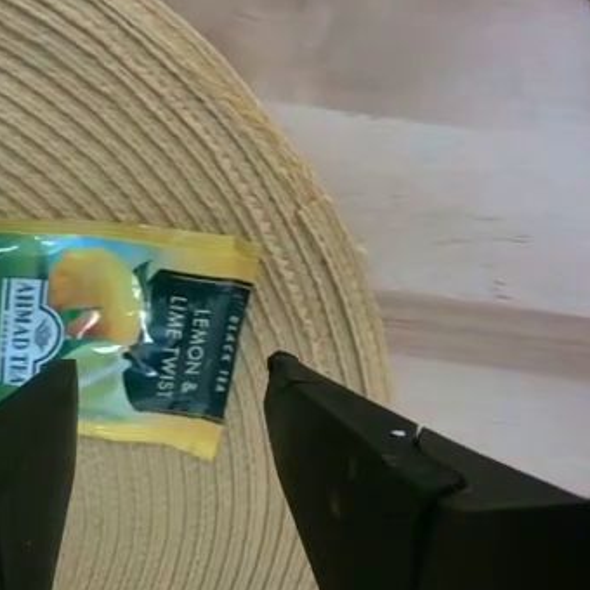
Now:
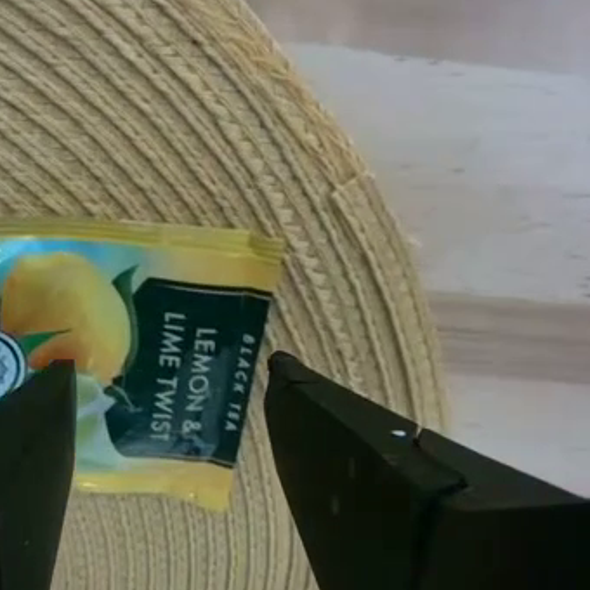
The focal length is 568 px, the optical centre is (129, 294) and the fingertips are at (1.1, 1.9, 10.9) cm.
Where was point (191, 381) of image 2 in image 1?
[190, 350]
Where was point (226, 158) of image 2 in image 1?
[220, 183]
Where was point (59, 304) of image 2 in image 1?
[92, 287]
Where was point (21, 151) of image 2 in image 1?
[70, 173]
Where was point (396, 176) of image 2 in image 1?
[347, 200]
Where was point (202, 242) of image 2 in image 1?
[200, 244]
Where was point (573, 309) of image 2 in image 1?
[486, 307]
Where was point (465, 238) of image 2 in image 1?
[401, 249]
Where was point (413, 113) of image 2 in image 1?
[360, 154]
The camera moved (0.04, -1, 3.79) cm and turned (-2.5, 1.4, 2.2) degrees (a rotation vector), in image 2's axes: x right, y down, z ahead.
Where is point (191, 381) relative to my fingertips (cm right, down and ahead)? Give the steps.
Match in image 1: (190, 350)
Lens distortion: small
Corrected for the turn = (190, 350) rotated by (2.5, -1.4, -2.2) degrees = (177, 323)
Parallax in y = 323 - 381 = -58 px
Pixels from centre = 323 - 294 = 29 px
Depth = (focal length × move down - pixels from centre × move ahead) / parallax = (568 × (-1) - 29 × 3.79) / (-58) = (-568 - 109.91) / (-58) = -677.91 / (-58) = 11.7 cm
Right of the camera = (x - centre x) × depth / focal length = (191 - 129) × 11.7 / 568 = 1.3 cm
Down from the camera = (y - centre y) × depth / focal length = (381 - 294) × 11.7 / 568 = 1.8 cm
Offset = (right, down, depth) - fingertips = (1.3, 1.8, 11.7) - (1.1, 1.9, 10.9) = (0.2, -0.1, 0.8) cm
Between the fingers? maybe
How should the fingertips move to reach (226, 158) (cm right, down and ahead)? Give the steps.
Match in image 1: (220, 183)
Lens distortion: small
Corrected for the turn = (220, 183) rotated by (2.5, -1.4, -2.2) degrees = (202, 154)
Parallax in x = 202 - 226 = -24 px
Pixels from centre = 202 - 129 = 73 px
Depth = (focal length × move right - pixels from centre × move ahead) / parallax = (568 × 0.04 - 73 × 3.79) / (-24) = (22.72 - 276.67) / (-24) = -253.95 / (-24) = 10.6 cm
Right of the camera = (x - centre x) × depth / focal length = (226 - 129) × 10.6 / 568 = 1.8 cm
Down from the camera = (y - centre y) × depth / focal length = (158 - 294) × 10.6 / 568 = -2.5 cm
Offset = (right, down, depth) - fingertips = (1.8, -2.5, 10.6) - (1.1, 1.9, 10.9) = (0.7, -4.4, -0.3) cm
Between the fingers? no
